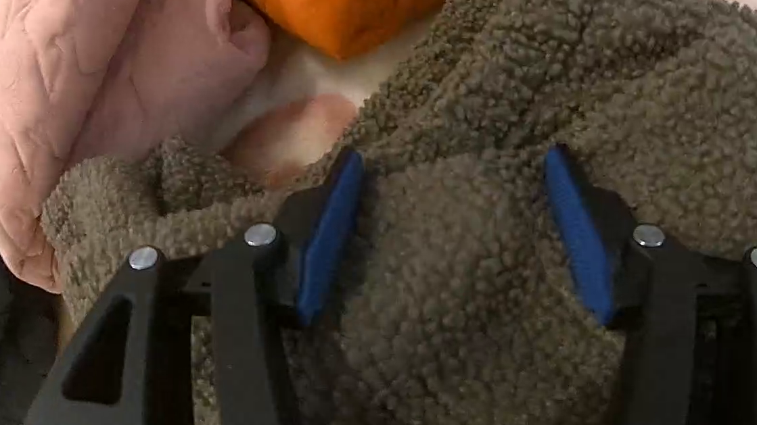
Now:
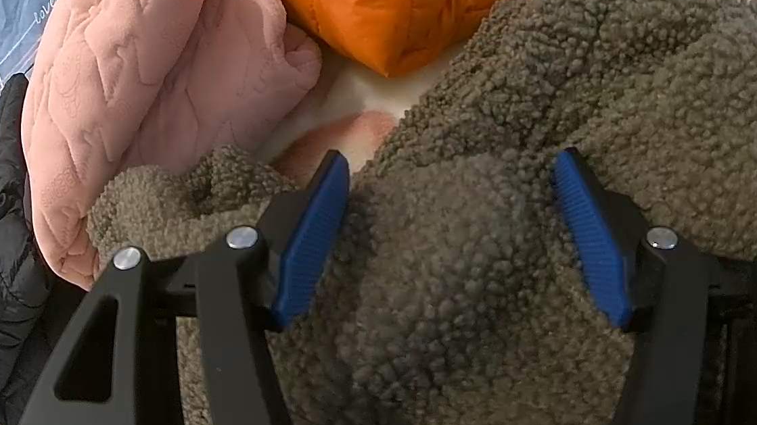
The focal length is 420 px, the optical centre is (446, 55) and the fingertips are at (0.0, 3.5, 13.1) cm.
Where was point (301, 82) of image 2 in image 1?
[248, 64]
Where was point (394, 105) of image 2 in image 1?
[348, 88]
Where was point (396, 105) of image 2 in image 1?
[351, 89]
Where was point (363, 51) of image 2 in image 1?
[312, 31]
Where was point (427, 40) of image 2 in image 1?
[382, 19]
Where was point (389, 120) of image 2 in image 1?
[344, 105]
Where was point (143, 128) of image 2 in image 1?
[89, 120]
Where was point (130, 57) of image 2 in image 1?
[69, 47]
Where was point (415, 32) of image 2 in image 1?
[368, 11]
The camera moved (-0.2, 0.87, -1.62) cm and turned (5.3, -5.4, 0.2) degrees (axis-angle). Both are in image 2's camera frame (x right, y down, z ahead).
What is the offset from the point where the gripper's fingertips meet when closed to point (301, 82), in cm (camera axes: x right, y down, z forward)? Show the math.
Same point in image 1: (248, 64)
Lens distortion: large, but it has little effect on this depth
With the camera's turn undone = (248, 64) rotated by (-5.3, 5.4, -0.2) degrees = (294, 103)
Parallax in y = 103 - 82 = 21 px
Pixels from centre = 103 - 55 = 48 px
Depth = (focal length * move down - pixels from centre * move ahead) / parallax = (420 * 0.87 - 48 * (-1.62)) / 21 = (365.4 - (-77.76)) / 21 = 443.16 / 21 = 21.1 cm
Right of the camera ~ -7.6 cm
Down from the camera ~ 1.4 cm
From the fingertips = (right, down, depth) - fingertips = (-7.6, 1.4, 21.1) - (0.0, 3.5, 13.1) = (-7.6, -2.1, 8.0) cm
Is that point where the fingertips would close? no
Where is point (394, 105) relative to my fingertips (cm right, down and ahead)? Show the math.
Same point in image 1: (348, 88)
Lens distortion: small
With the camera's turn undone = (348, 88) rotated by (-5.3, 5.4, -0.2) degrees = (388, 127)
Parallax in y = 127 - 105 = 22 px
Pixels from centre = 127 - 55 = 72 px
Depth = (focal length * move down - pixels from centre * move ahead) / parallax = (420 * 0.87 - 72 * (-1.62)) / 22 = (365.4 - (-116.64)) / 22 = 482.04 / 22 = 21.9 cm
Right of the camera = (x - centre x) * depth / focal length = (394 - 446) * 21.9 / 420 = -2.7 cm
Down from the camera = (y - centre y) * depth / focal length = (105 - 55) * 21.9 / 420 = 2.6 cm
From the fingertips = (right, down, depth) - fingertips = (-2.7, 2.6, 21.9) - (0.0, 3.5, 13.1) = (-2.7, -0.9, 8.8) cm
Is that point where the fingertips would close? no
